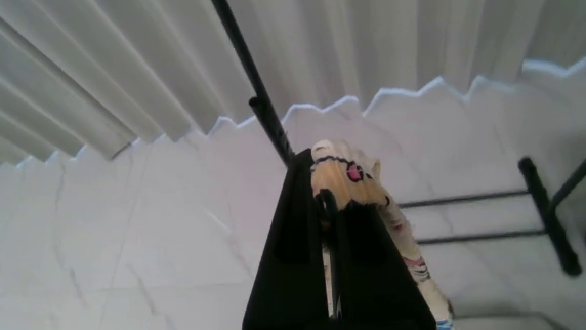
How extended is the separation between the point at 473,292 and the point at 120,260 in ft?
4.46

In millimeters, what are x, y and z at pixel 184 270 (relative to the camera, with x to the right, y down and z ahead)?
(-431, 420, 1310)

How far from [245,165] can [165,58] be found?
0.55 meters

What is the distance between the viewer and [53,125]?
164.1 cm

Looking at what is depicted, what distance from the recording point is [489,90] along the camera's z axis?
136.5 cm

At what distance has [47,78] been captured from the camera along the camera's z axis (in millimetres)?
1371

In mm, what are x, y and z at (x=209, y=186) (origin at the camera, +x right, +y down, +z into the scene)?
(-375, 96, 1489)

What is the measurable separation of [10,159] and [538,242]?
2583 millimetres

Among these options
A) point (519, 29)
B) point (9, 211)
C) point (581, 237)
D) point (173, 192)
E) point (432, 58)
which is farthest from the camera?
point (9, 211)

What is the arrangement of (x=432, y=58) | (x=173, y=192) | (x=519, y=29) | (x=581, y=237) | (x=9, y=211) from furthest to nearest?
(x=9, y=211) > (x=173, y=192) > (x=432, y=58) > (x=519, y=29) > (x=581, y=237)

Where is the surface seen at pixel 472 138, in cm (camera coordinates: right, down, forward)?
(69.0, -10.0, 127.7)

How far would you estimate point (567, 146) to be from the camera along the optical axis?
1.17m

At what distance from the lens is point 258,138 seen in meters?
1.55

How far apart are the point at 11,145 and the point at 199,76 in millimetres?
1211

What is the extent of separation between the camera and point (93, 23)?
1.17 meters

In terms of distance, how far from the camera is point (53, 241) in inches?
61.68

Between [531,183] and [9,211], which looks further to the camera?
[9,211]

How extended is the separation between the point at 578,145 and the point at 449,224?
0.54 meters

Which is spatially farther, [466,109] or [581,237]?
[466,109]

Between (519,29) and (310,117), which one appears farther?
(310,117)

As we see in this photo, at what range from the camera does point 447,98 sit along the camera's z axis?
1.40 metres

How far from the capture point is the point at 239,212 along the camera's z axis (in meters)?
1.38

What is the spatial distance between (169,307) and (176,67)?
95.8 cm
